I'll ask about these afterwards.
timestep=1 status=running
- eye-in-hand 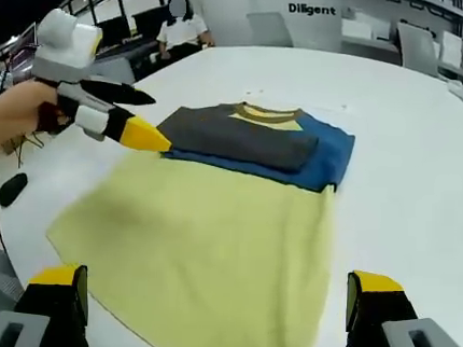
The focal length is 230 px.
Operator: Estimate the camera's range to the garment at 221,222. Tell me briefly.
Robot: Roughly 25.9 centimeters.
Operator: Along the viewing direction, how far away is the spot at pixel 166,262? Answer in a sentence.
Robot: Its depth is about 22.4 centimeters.
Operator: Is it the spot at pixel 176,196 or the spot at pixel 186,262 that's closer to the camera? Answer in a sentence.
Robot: The closer one is the spot at pixel 186,262.
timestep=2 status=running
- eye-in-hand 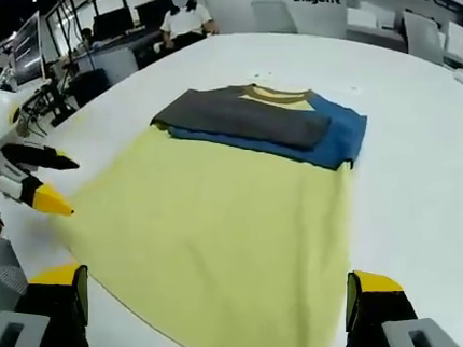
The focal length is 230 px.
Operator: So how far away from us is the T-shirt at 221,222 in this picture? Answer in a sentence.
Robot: The T-shirt at 221,222 sits about 23.0 centimeters away.
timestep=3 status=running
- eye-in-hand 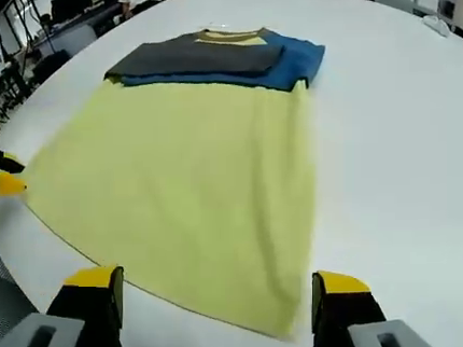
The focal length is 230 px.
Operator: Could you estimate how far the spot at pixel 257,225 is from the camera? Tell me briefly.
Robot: Depth: 15.9 centimeters.
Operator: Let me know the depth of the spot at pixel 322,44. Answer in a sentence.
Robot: It's about 32.9 centimeters away.
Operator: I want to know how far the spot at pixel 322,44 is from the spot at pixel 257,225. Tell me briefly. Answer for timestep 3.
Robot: 34.2 centimeters
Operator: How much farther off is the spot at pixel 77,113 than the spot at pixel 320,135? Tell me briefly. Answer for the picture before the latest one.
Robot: About 23.7 centimeters.
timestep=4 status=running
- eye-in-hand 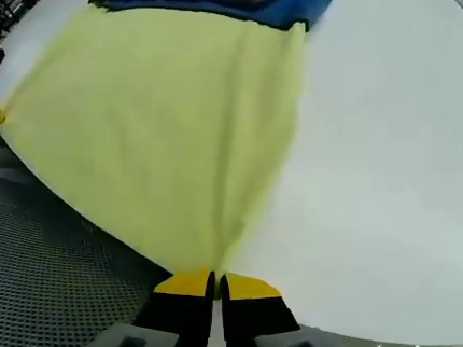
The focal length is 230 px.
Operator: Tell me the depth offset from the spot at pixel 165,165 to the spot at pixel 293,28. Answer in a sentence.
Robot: I'd say 3.3 centimeters.
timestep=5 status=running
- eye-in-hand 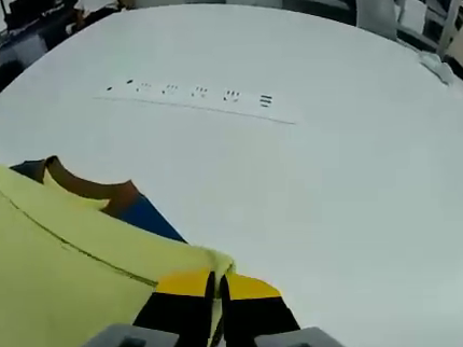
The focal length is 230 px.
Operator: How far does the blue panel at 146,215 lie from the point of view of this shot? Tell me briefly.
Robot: Roughly 16.8 centimeters from the viewpoint.
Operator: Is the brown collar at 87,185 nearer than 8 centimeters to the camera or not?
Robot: No
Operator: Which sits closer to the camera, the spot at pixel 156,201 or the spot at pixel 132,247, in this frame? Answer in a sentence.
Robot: It looks like the spot at pixel 132,247 is nearer.
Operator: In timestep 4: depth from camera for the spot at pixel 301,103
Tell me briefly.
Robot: Close to 17.1 centimeters.
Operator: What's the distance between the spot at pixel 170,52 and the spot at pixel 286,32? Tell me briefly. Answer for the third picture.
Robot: Close to 22.8 centimeters.
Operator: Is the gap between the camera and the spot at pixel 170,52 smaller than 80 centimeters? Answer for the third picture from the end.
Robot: Yes
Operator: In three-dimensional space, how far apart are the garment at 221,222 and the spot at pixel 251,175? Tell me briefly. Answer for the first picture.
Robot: Approximately 8.5 centimeters.
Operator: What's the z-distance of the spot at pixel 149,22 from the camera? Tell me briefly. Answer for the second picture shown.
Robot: Somewhere near 287.2 centimeters.
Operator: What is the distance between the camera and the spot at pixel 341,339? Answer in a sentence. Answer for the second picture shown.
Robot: I'd say 13.0 centimeters.
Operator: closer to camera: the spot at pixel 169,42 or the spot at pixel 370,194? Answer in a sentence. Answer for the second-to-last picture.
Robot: The spot at pixel 370,194 is closer to the camera.
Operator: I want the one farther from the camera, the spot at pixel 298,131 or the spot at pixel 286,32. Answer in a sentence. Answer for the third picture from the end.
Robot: It would be the spot at pixel 286,32.
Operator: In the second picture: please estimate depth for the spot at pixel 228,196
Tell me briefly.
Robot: 25.4 centimeters.
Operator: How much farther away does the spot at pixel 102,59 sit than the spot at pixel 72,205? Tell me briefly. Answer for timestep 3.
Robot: 25.1 centimeters, approximately.
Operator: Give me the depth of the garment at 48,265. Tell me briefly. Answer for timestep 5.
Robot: 12.6 centimeters.
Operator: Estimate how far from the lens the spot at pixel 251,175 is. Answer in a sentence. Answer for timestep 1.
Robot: The depth is 31.3 centimeters.
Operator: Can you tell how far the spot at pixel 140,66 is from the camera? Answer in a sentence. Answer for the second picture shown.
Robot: It's 190.0 centimeters away.
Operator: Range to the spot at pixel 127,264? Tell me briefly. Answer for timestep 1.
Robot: 22.2 centimeters from the camera.
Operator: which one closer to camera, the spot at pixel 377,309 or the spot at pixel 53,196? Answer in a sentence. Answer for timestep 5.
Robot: It's the spot at pixel 377,309.
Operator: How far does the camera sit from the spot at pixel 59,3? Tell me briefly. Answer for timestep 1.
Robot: Close to 314.4 centimeters.
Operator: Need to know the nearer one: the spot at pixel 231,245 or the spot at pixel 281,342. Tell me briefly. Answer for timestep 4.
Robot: The spot at pixel 281,342, by the look of it.
